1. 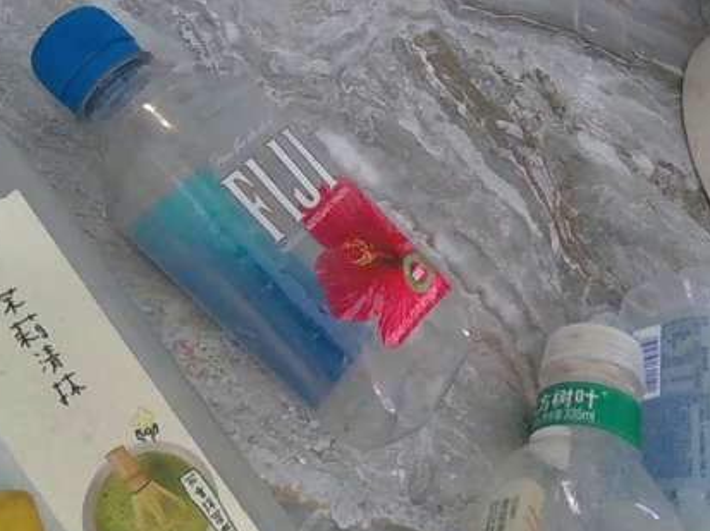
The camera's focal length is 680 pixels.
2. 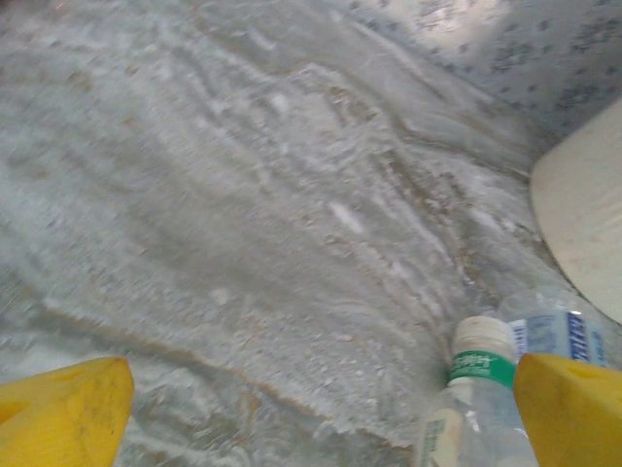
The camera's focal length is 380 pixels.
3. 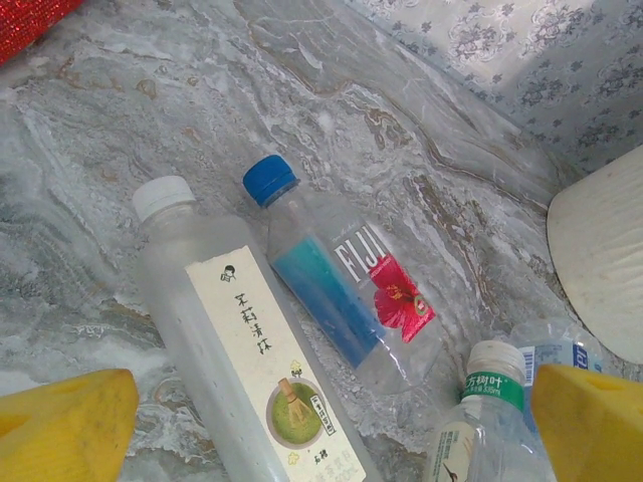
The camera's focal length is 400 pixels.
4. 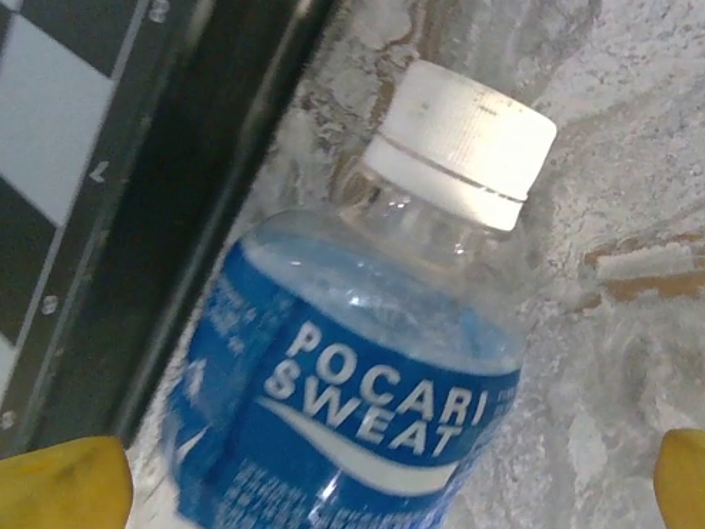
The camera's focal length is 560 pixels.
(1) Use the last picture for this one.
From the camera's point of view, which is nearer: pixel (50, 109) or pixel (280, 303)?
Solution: It looks like pixel (280, 303) is nearer.
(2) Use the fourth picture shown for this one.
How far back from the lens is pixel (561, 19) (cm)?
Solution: Pixel (561, 19) sits about 12.1 centimeters away.
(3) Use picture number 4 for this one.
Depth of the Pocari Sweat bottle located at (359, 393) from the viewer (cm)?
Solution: That's 8.6 centimeters.
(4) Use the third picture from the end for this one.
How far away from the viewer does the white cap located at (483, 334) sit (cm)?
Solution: 25.2 centimeters or so.
